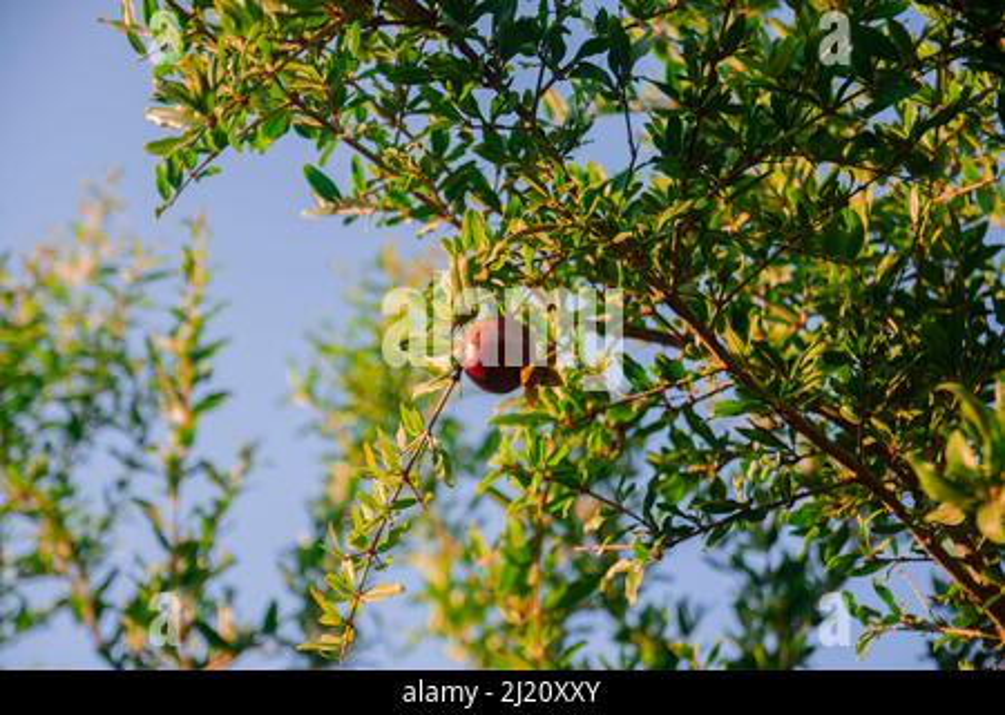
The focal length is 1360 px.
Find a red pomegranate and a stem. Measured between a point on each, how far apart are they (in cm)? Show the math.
Red pomegranate: at (494, 354), depth ≈ 127.9 cm
Stem: at (389, 512), depth ≈ 126.1 cm
Difference in the image plane ≈ 17.6 cm
Depth difference = 127.9 - 126.1 = 1.8 cm
Distance = √(difference in the image plane² + depth difference²) = √(17.6² + 1.8²) = 17.7 cm
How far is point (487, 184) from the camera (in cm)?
137.0
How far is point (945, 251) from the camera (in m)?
1.424
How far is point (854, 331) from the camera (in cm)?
133.2
